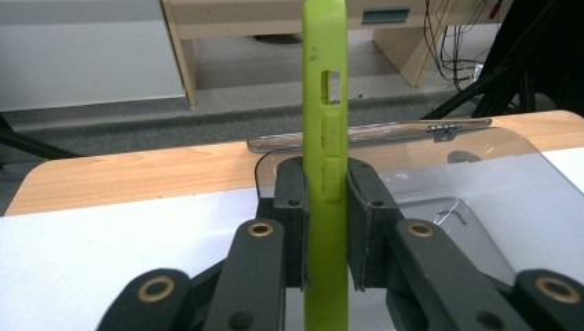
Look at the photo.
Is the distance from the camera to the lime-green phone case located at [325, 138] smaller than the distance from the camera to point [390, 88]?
yes
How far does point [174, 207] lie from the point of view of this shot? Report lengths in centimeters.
Approximately 31.0 cm.
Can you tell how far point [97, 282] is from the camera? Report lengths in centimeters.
25.6 cm or so.
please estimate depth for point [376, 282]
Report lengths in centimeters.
Roughly 8.1 cm.
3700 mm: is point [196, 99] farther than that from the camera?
no
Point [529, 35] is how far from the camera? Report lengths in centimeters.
110.3 cm.
